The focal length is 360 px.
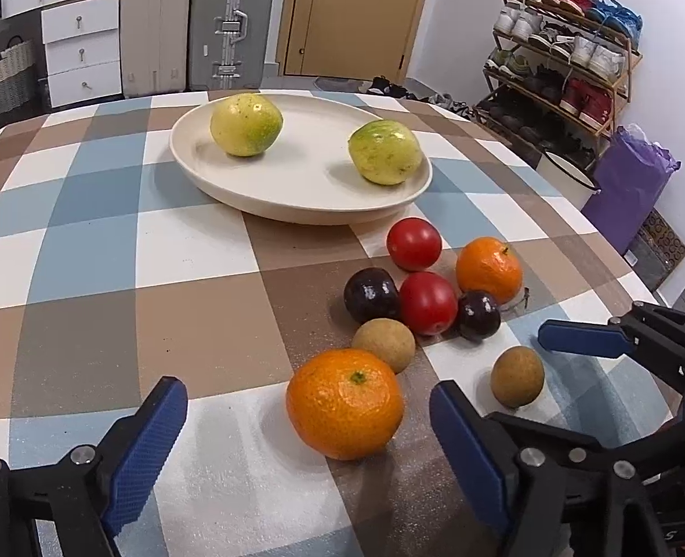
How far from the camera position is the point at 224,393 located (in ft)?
0.438

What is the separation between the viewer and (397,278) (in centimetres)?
20.5

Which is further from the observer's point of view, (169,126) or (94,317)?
(169,126)

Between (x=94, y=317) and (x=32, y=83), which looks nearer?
(x=94, y=317)

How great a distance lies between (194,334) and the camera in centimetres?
14.9

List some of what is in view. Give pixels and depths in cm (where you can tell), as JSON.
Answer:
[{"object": "cream plate", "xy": [306, 194], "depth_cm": 23.9}, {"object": "shoe rack", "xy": [561, 67]}]

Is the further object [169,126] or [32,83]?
[32,83]

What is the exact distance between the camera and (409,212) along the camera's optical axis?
258mm

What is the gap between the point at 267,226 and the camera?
0.211m

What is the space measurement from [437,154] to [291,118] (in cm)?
15.4

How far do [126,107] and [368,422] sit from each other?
0.388 metres

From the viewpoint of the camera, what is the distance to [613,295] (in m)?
0.257

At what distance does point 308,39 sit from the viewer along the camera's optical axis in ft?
5.867

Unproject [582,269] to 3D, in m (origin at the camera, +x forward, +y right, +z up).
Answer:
(0.270, 0.219, 0.009)

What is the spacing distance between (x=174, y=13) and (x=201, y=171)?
1402 millimetres

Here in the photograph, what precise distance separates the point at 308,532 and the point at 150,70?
5.425ft

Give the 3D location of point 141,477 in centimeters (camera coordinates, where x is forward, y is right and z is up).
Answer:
(6.8, -4.8, -4.9)

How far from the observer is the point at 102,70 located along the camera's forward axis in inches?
41.72
